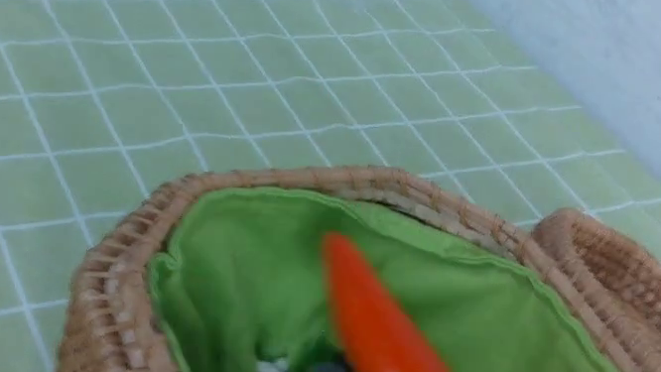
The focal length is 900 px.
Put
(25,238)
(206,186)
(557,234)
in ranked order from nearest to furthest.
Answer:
(206,186) < (557,234) < (25,238)

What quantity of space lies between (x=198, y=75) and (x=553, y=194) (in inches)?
9.03

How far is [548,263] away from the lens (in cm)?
31.5

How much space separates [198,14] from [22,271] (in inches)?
10.05

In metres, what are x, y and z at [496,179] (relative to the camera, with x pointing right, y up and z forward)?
(0.101, 0.004, 0.559)

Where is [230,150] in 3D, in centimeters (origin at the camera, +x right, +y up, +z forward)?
(-5.6, 2.0, 50.4)

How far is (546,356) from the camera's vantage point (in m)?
0.305

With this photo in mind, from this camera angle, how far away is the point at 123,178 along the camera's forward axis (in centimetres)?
46.0

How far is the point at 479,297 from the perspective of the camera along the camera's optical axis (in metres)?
0.315

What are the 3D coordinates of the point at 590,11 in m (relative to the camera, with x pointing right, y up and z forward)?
(0.179, 0.121, 0.646)

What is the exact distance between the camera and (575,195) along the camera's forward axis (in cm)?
57.0

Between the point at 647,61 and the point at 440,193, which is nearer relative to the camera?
the point at 440,193

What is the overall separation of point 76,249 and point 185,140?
104mm

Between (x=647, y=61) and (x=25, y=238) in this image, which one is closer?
(x=25, y=238)

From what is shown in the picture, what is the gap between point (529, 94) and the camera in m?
0.652

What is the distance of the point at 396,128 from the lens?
56.9 cm

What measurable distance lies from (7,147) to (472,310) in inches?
10.30

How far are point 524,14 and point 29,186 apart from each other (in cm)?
41.1

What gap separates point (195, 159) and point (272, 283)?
184 millimetres

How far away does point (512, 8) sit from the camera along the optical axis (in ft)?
2.301

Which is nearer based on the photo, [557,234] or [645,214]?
[557,234]

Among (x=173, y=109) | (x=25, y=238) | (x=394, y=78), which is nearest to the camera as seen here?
(x=25, y=238)

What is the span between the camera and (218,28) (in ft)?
1.948
